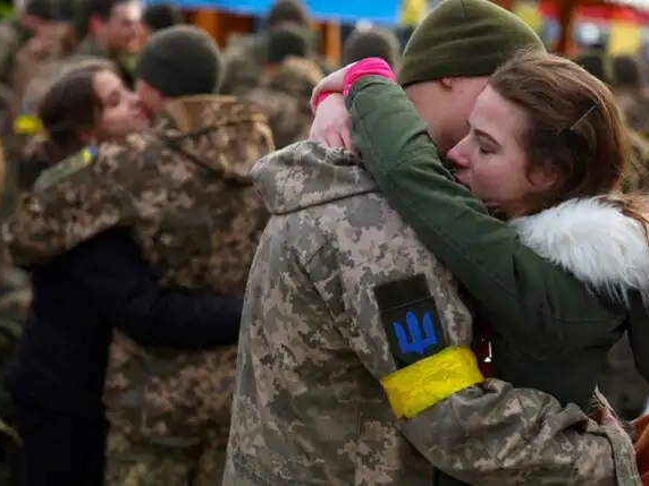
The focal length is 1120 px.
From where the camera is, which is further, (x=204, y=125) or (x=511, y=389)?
(x=204, y=125)

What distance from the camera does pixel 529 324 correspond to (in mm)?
1665

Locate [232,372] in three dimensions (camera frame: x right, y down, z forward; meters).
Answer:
(-0.27, 0.38, 3.29)

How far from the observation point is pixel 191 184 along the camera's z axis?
320cm

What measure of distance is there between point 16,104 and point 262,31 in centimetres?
257

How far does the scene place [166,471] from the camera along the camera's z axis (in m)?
3.27

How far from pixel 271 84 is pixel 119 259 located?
13.9 feet

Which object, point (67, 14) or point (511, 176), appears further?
point (67, 14)

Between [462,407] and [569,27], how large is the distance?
288 inches

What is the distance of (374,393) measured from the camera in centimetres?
179

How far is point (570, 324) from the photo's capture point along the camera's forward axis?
5.50ft

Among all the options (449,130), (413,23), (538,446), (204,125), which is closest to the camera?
(538,446)

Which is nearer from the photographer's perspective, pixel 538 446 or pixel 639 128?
pixel 538 446

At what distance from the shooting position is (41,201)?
321 centimetres

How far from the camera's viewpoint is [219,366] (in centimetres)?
328

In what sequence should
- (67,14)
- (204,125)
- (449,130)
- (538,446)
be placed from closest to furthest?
(538,446) → (449,130) → (204,125) → (67,14)

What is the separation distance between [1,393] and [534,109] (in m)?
3.49

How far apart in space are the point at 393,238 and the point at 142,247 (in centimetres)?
165

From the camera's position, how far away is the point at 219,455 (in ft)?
10.9

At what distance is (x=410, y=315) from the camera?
1.65 metres

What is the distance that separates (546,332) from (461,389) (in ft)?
0.51

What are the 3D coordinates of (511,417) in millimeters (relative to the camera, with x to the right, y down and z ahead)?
(272, 255, 1635)

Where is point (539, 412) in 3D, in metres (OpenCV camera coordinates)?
(0.32, 0.25, 1.66)
